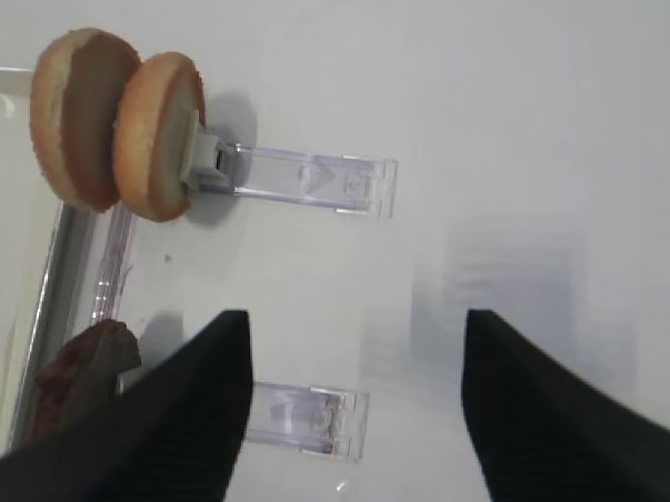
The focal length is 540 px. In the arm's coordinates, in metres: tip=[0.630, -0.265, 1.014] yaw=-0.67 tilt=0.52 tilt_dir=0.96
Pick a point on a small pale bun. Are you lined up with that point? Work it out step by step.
Small pale bun: at (85, 68)
Spot straight below the gripper: (367, 323)
Offset right in the picture ~ -0.133 m
Offset up in the picture ~ 0.121 m
Picture right, in the arm's axes = (cos(yaw), sin(yaw)) = (cos(-0.67), sin(-0.67)) = (0.784, -0.621)
Picture up, in the arm's axes = (-sin(yaw), cos(yaw)) = (0.621, 0.784)
Move = offset right * picture right + offset up * picture up = -0.133 * (0.784, -0.621) + 0.121 * (0.621, 0.784) = (-0.029, 0.177) m
Goal = tip + move = (0.630, -0.265) + (-0.029, 0.177) = (0.601, -0.088) m
Distance to move = sqrt((-0.029)**2 + 0.177**2) = 0.179 m
Lined up (within 0.02 m)? 0.179 >= 0.02, so no
